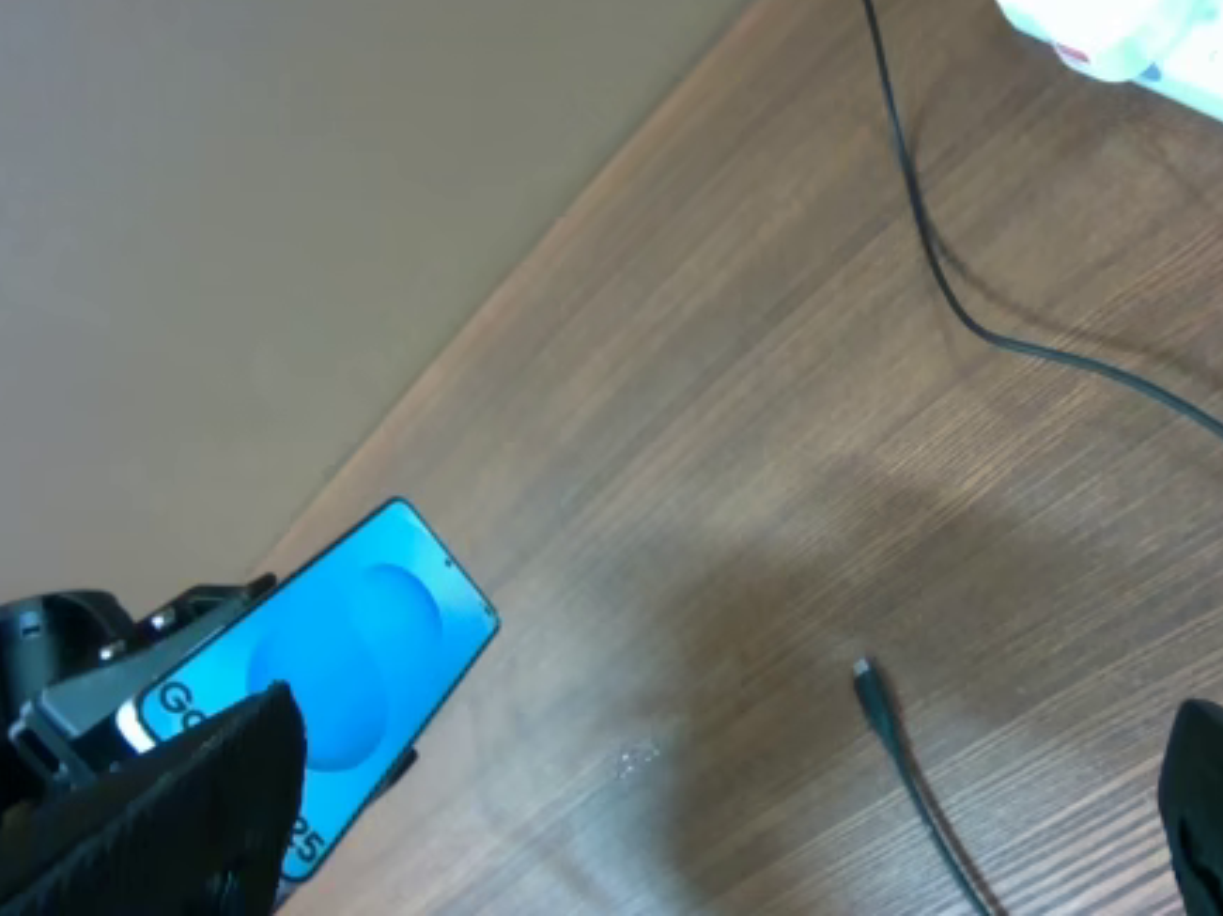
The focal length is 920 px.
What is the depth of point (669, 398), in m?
0.54
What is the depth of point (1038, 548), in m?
0.36
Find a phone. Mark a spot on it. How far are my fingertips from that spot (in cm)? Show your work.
Where the fingertips would meet: pixel (729, 742), depth ≈ 9.5 cm
Phone: pixel (367, 632), depth ≈ 31.6 cm
Forward = object depth - fingertip depth = 31.6 - 9.5 = 22.1 cm
Right of the fingertips ≈ -12.6 cm
Down from the fingertips ≈ 4.4 cm
Distance = sqrt(forward^2 + right^2 + down^2) = sqrt(22.1^2 + (-12.6)^2 + 4.4^2) = 25.8 cm
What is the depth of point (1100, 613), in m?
0.34
